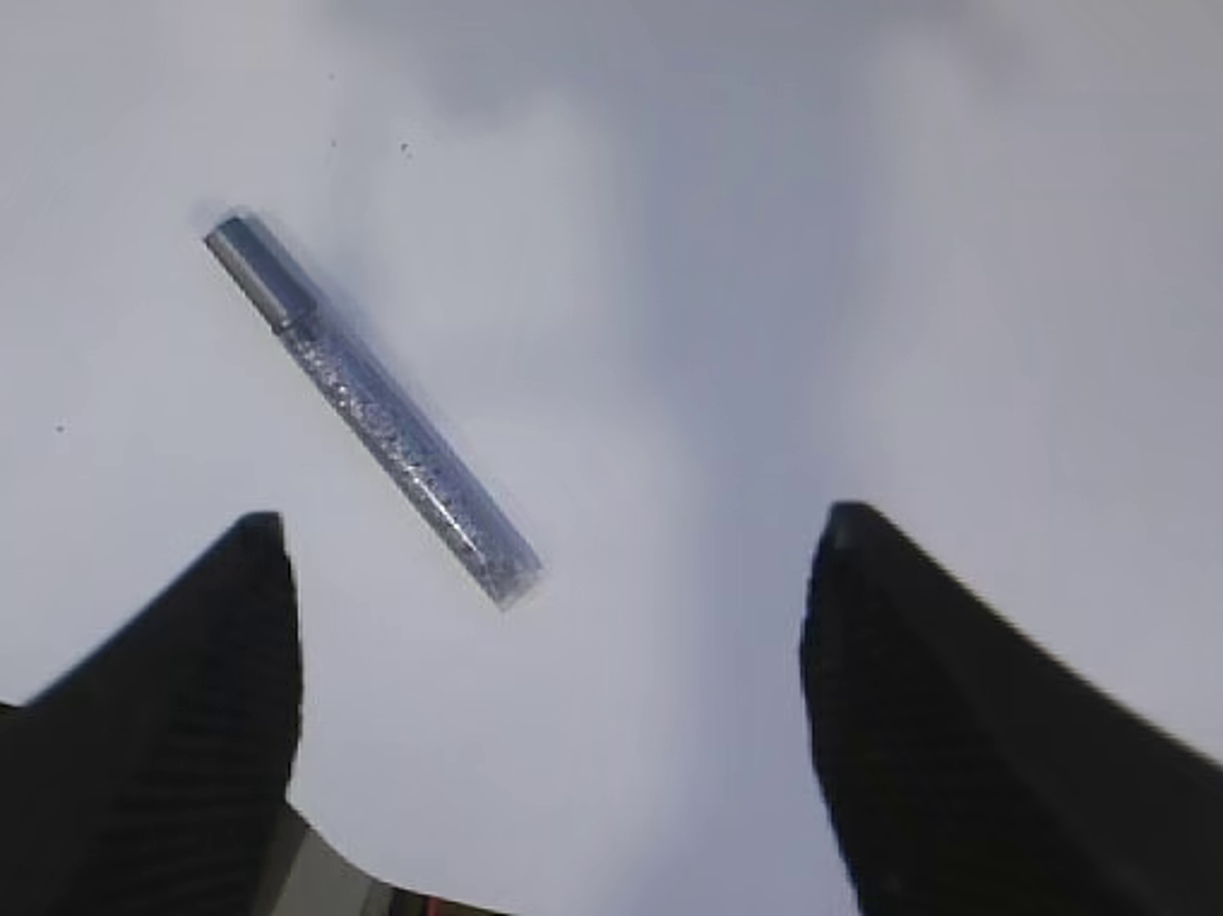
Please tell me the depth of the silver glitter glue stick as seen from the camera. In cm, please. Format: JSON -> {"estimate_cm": 31.6}
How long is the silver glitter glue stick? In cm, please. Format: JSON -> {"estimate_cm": 12.9}
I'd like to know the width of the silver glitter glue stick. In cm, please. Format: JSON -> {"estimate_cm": 1.7}
